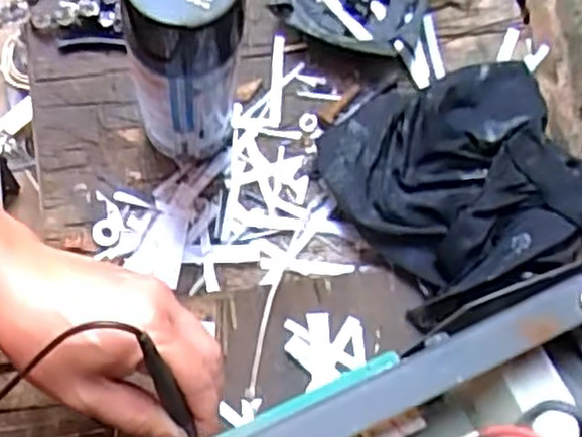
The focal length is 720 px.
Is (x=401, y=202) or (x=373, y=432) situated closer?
(x=373, y=432)

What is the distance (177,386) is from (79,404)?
1.86 inches

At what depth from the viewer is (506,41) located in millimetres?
535

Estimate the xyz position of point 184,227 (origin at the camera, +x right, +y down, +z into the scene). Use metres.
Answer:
(-0.073, 0.006, 0.492)

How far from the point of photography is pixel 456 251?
456 mm

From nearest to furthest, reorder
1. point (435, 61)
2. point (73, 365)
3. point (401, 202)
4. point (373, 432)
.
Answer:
point (373, 432)
point (73, 365)
point (401, 202)
point (435, 61)

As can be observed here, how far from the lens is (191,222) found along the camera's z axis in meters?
0.49

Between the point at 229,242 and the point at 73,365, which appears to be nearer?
the point at 73,365

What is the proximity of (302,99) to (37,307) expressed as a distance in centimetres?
26.6

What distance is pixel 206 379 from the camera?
13.50 inches

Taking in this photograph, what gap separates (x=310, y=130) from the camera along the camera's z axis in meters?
0.52

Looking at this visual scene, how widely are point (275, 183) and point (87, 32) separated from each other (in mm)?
171

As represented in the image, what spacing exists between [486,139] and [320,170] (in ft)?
0.34

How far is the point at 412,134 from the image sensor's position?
475 millimetres

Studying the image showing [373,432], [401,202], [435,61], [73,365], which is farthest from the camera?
[435,61]

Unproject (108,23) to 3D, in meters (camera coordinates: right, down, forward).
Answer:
(-0.129, -0.136, 0.510)

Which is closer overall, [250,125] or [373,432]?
[373,432]

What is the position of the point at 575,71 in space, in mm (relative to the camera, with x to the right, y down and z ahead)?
(307, -157, 858)

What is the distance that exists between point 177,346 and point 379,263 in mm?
205

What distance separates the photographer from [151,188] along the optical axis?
0.50 m

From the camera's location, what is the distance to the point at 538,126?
1.537 ft

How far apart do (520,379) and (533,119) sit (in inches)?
9.43

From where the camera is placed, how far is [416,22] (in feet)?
1.69
